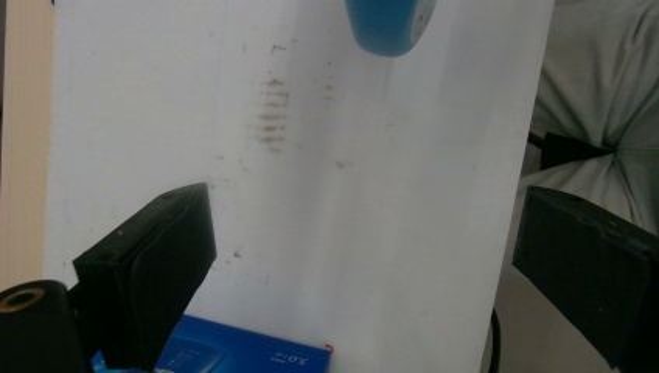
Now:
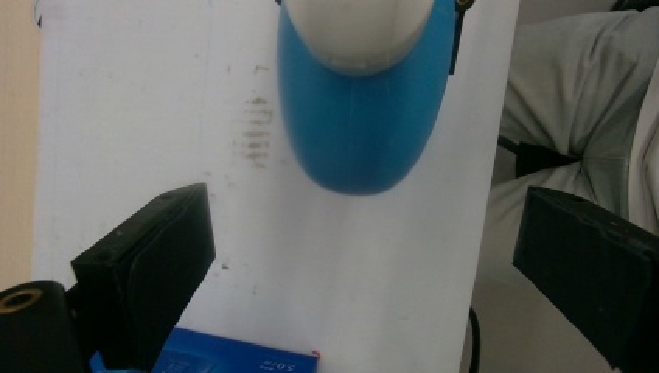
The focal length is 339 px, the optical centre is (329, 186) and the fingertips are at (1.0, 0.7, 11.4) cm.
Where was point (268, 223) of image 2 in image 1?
[281, 210]
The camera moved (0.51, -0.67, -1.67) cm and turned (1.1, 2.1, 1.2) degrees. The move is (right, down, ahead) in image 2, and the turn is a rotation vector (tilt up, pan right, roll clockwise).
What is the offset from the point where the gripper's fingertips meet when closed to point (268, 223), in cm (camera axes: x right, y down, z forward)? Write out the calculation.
Same point in image 1: (281, 210)
Lens distortion: small
Without the rotation = (281, 210) rotated by (-1.1, -2.1, -1.2) degrees = (269, 218)
Shift in y = 218 - 223 = -5 px, too small to triangulate
Depth ≈ 35.5 cm
Right of the camera = (x - centre x) * depth / focal length = (268 - 329) * 35.5 / 339 = -6.4 cm
Down from the camera = (y - centre y) * depth / focal length = (223 - 186) * 35.5 / 339 = 3.9 cm
From the fingertips = (right, down, depth) - fingertips = (-6.4, 3.9, 35.5) - (1.0, 0.7, 11.4) = (-7.4, 3.2, 24.1) cm
Is that point where the fingertips would close? no
